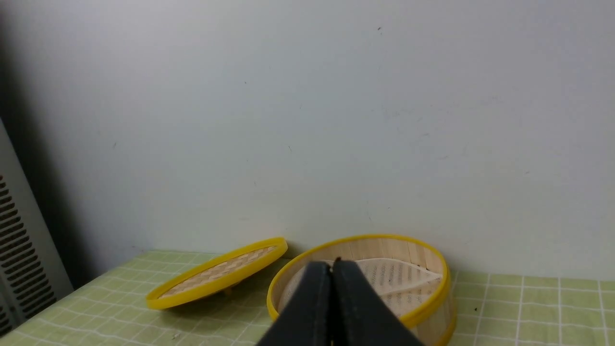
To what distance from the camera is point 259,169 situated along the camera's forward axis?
2.718 feet

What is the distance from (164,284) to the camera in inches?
32.88

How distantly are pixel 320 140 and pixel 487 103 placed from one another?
27.1cm

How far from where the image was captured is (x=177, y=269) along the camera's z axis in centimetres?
94.4

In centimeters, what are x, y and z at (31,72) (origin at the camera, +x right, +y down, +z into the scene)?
(-66.3, -25.1, 101.7)

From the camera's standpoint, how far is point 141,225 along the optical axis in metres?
1.067

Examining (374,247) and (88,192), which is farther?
(88,192)

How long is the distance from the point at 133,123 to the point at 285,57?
415mm

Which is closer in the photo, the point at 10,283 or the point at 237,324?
the point at 237,324

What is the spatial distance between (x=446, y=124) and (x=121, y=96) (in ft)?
2.191

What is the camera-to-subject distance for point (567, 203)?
596 mm

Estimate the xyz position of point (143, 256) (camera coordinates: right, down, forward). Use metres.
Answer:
(-0.418, 0.183, 1.056)

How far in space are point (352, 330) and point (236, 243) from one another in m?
0.887

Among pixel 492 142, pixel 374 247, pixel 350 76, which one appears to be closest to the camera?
pixel 492 142

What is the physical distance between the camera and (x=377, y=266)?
718mm

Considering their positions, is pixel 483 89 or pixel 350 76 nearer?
pixel 483 89

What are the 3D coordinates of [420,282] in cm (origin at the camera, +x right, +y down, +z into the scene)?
(15.0, 14.9, 63.5)

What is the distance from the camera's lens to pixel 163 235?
41.22 inches

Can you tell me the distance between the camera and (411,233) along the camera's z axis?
0.728 metres

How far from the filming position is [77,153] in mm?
1063

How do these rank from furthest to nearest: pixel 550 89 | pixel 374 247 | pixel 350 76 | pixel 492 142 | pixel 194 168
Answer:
pixel 194 168
pixel 374 247
pixel 350 76
pixel 492 142
pixel 550 89

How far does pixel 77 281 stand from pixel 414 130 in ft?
3.830

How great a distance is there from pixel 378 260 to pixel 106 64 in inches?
26.55
